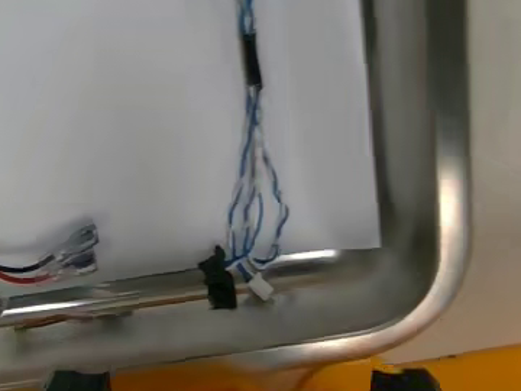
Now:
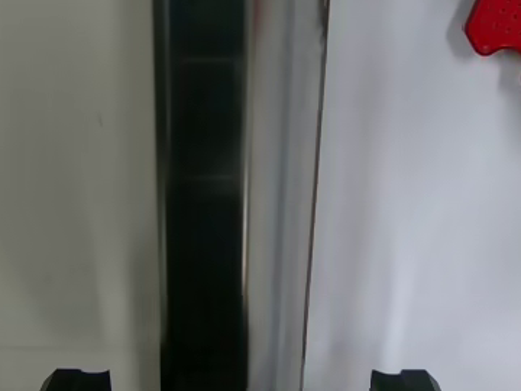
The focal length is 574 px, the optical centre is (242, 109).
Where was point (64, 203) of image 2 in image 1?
out of view
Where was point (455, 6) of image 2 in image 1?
out of view
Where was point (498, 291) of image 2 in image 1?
out of view
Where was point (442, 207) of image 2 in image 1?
out of view
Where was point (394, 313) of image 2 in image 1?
out of view
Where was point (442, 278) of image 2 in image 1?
out of view
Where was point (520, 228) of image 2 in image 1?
out of view
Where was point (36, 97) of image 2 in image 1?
out of view
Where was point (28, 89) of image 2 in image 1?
out of view
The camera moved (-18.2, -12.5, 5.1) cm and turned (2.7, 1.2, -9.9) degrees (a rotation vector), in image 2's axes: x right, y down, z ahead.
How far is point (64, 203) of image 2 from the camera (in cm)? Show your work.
In image 1: out of view, so can't triangulate
Estimated depth ≈ 10.4 cm
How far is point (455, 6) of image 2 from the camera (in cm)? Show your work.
In image 1: out of view, so can't triangulate
Estimated depth ≈ 9.1 cm
